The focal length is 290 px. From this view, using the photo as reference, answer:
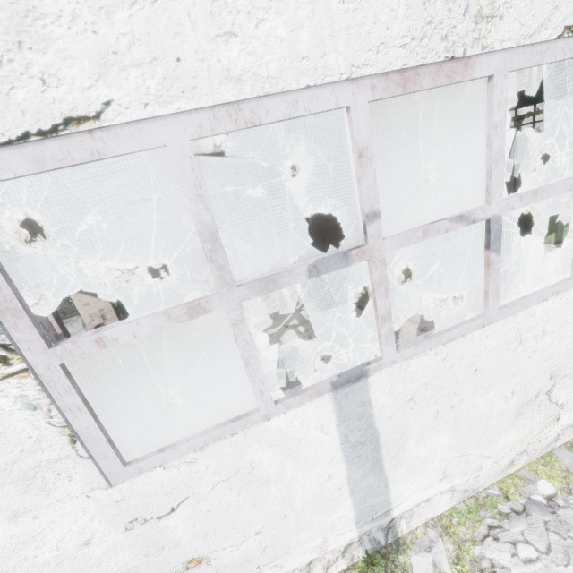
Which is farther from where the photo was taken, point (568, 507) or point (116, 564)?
point (568, 507)

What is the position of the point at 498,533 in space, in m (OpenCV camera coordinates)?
(2.64, 3.08, 3.58)

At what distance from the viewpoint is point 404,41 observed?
6.59 feet

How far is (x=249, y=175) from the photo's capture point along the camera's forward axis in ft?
62.6

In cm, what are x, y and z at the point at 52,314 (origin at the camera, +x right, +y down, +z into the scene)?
(-336, 40, 411)

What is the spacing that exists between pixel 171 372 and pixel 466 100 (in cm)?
2864

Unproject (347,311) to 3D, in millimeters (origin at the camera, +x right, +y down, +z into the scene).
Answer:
(2039, 818, 9523)

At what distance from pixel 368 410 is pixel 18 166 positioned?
3348 mm

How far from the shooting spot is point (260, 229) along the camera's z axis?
13.5 metres

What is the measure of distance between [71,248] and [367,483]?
2431 cm

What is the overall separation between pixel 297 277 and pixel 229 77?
1.41m

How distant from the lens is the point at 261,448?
106 inches

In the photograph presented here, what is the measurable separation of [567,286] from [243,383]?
6.41 metres

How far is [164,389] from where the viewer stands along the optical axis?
3.29 metres

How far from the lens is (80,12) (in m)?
1.50

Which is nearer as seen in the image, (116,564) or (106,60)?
(106,60)

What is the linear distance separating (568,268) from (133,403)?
17.2 feet

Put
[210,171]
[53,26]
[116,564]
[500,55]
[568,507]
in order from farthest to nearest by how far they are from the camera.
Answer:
[210,171]
[568,507]
[116,564]
[500,55]
[53,26]

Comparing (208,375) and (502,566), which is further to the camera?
(208,375)

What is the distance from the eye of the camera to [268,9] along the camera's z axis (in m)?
1.73

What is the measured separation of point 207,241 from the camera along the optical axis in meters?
2.04

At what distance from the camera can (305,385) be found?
2777mm

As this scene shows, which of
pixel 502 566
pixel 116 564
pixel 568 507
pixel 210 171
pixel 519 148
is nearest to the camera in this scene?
pixel 116 564
